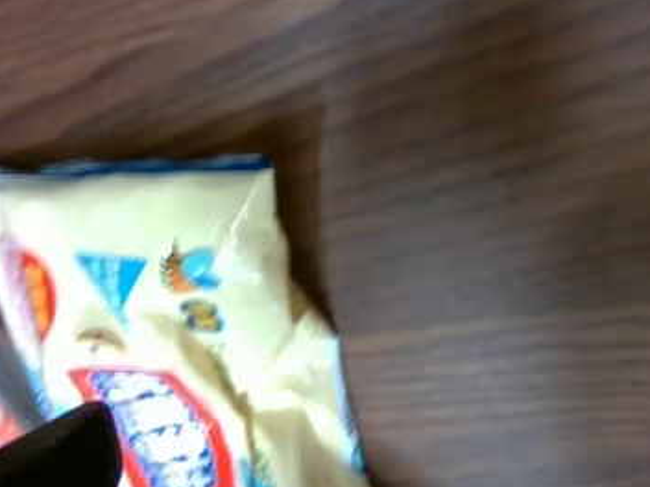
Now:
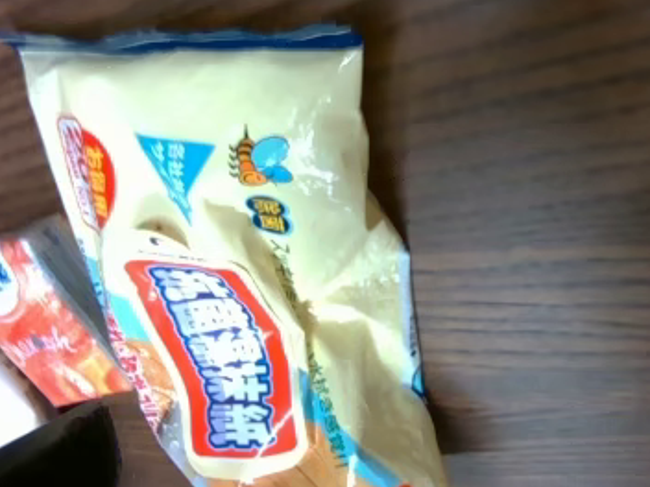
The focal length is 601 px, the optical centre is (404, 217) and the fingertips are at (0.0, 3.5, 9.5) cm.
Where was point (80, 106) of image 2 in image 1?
[20, 229]
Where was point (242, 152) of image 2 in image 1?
[173, 263]
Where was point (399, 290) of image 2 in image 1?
[331, 374]
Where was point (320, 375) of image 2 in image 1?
[262, 462]
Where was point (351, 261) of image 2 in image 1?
[282, 352]
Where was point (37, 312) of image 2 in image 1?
out of view
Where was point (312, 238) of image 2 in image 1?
[244, 335]
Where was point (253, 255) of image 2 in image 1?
[190, 354]
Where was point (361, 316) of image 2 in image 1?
[297, 402]
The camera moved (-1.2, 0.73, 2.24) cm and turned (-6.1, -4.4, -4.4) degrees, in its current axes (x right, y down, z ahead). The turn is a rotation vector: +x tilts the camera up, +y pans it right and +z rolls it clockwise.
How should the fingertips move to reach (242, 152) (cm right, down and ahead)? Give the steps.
Same point in image 1: (173, 263)
Lens distortion: small
Without the rotation = (173, 263) rotated by (6.1, 4.4, 4.4) degrees = (224, 183)
Parallax in y = 183 - 152 = 31 px
Pixels from centre = 183 - 217 = -34 px
Depth = (focal length * move down - pixels from centre * move ahead) / parallax = (601 * 0.73 - (-34) * 2.24) / 31 = (438.73 - (-76.16)) / 31 = 514.89 / 31 = 16.6 cm
Right of the camera = (x - centre x) * depth / focal length = (242 - 404) * 16.6 / 601 = -4.5 cm
Down from the camera = (y - centre y) * depth / focal length = (152 - 217) * 16.6 / 601 = -1.8 cm
Offset = (right, down, depth) - fingertips = (-4.5, -1.8, 16.6) - (0.0, 3.5, 9.5) = (-4.5, -5.3, 7.1) cm
Between the fingers? no
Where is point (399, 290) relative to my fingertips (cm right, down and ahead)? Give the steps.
Same point in image 1: (331, 374)
Lens distortion: small
Without the rotation = (331, 374) rotated by (6.1, 4.4, 4.4) degrees = (369, 302)
Parallax in x = 369 - 399 = -30 px
Pixels from centre = 369 - 404 = -35 px
Depth = (focal length * move right - pixels from centre * move ahead) / parallax = (601 * (-1.2) - (-35) * 2.24) / (-30) = (-721.2 - (-78.4)) / (-30) = -642.8 / (-30) = 21.4 cm
Right of the camera = (x - centre x) * depth / focal length = (399 - 404) * 21.4 / 601 = -0.2 cm
Down from the camera = (y - centre y) * depth / focal length = (290 - 217) * 21.4 / 601 = 2.6 cm
Offset = (right, down, depth) - fingertips = (-0.2, 2.6, 21.4) - (0.0, 3.5, 9.5) = (-0.2, -0.9, 11.9) cm
Between the fingers? no
